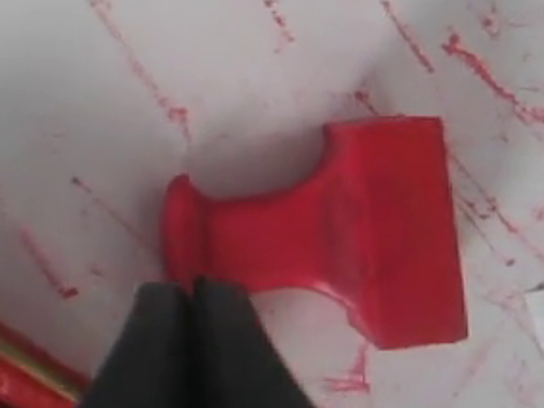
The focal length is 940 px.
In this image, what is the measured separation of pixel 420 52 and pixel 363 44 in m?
0.013

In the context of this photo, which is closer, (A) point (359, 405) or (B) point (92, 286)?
(B) point (92, 286)

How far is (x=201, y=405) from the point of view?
0.312ft

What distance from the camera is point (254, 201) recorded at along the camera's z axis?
18.5 cm

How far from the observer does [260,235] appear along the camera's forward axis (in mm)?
182

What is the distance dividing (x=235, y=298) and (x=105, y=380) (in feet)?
0.079

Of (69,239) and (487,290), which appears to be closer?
(69,239)

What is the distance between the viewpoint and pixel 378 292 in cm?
17.5

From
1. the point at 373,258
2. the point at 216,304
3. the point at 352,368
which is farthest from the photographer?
the point at 352,368

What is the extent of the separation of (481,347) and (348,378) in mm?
31

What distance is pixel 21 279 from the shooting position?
177mm

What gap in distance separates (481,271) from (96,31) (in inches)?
3.80

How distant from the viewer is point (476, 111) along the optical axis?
0.673ft

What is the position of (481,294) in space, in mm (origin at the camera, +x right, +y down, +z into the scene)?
(44, 19, 209)

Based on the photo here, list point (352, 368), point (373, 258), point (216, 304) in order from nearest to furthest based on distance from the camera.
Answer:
point (216, 304), point (373, 258), point (352, 368)

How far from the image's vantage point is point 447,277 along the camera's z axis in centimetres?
17.8

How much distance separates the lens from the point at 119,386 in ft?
0.299

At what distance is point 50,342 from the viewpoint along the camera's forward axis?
180 millimetres

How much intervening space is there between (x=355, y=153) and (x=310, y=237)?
0.064 ft

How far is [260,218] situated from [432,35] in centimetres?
5.6

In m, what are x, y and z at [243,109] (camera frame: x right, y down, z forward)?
(-0.006, -0.019, 0.188)

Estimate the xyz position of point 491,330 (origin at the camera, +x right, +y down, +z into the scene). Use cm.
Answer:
(4.6, 2.6, 21.1)

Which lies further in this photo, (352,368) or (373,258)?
(352,368)
